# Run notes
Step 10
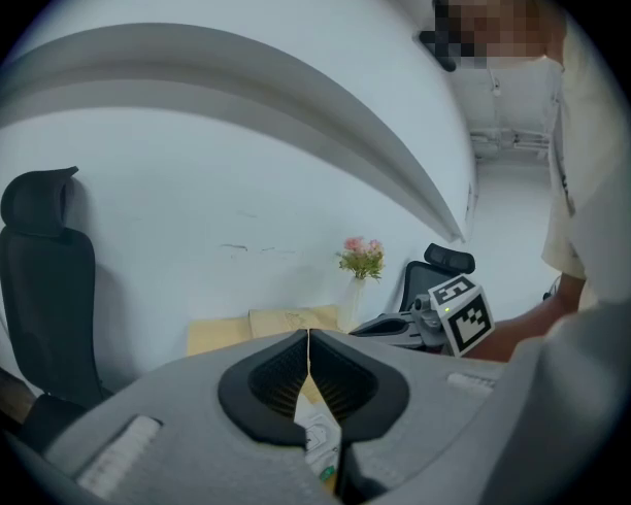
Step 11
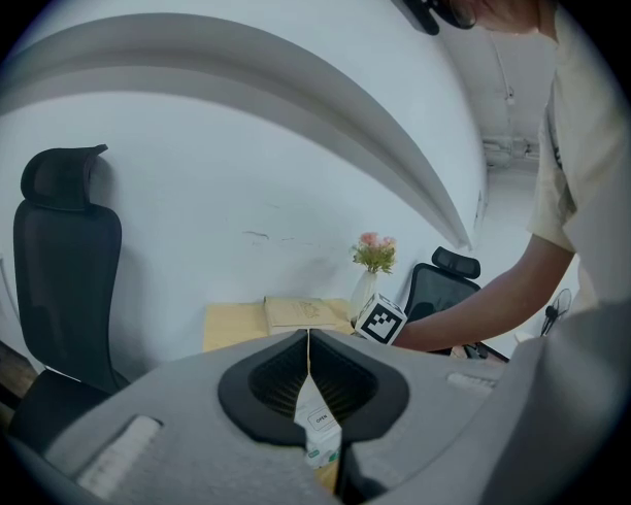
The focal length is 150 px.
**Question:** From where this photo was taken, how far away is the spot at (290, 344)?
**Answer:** 8.0 cm

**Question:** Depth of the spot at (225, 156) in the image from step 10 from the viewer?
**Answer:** 35.0 cm

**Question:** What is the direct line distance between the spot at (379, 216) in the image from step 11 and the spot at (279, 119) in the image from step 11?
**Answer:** 60.1 cm

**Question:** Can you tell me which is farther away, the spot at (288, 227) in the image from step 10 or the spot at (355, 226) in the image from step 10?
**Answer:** the spot at (355, 226) in the image from step 10

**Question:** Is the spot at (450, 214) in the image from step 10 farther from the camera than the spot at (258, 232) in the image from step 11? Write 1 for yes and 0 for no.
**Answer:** 1

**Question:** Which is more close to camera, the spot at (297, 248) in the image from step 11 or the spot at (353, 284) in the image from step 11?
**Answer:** the spot at (297, 248) in the image from step 11

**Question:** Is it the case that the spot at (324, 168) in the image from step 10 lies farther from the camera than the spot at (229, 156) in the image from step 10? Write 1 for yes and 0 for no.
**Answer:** 1

